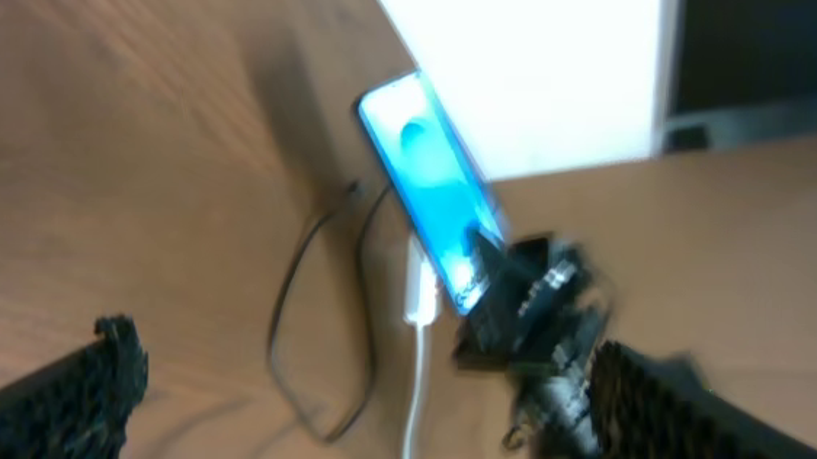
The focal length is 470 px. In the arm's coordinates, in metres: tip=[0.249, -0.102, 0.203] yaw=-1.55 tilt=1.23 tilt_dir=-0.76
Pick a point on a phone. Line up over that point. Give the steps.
Phone: at (447, 198)
Going straight down, the gripper lands: left of the image
Offset right in the image ~ 0.207 m
Offset up in the image ~ 0.094 m
Image right, in the arm's axes = (cos(yaw), sin(yaw)) = (cos(-1.55), sin(-1.55)) = (0.021, -1.000)
Image up, in the arm's axes = (-sin(yaw), cos(yaw)) = (1.000, 0.021)
Move = offset right * image right + offset up * image up = 0.207 * (0.021, -1.000) + 0.094 * (1.000, 0.021) = (0.098, -0.205) m
Goal = tip + move = (0.249, -0.102) + (0.098, -0.205) = (0.347, -0.307) m
Length of the move = sqrt(0.098**2 + (-0.205)**2) = 0.227 m
Lined up before moving (within 0.02 m)? 0.227 >= 0.02, so no
